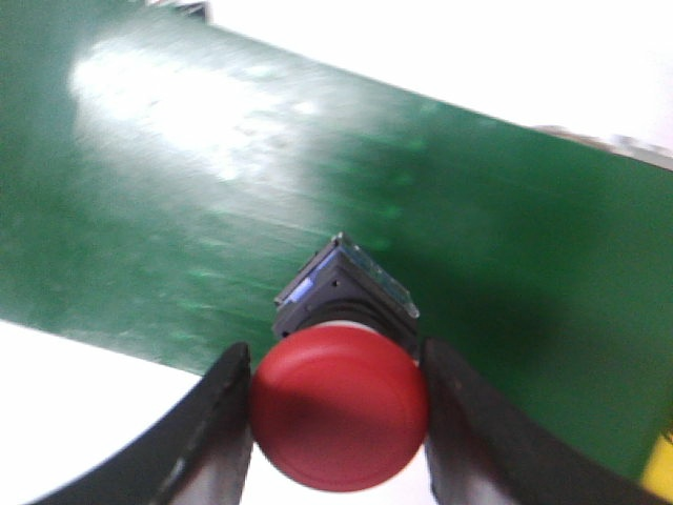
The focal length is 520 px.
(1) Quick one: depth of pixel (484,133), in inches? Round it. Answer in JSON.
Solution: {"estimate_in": 9}
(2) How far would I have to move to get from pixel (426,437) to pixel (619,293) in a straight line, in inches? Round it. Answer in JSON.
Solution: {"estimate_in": 7}
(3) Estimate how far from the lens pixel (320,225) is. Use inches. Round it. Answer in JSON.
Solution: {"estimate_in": 9}
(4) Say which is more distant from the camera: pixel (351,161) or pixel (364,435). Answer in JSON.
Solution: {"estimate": "pixel (351,161)"}
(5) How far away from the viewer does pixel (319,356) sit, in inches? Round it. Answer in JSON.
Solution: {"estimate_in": 4}
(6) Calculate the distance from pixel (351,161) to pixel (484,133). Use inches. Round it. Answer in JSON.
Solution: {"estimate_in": 2}
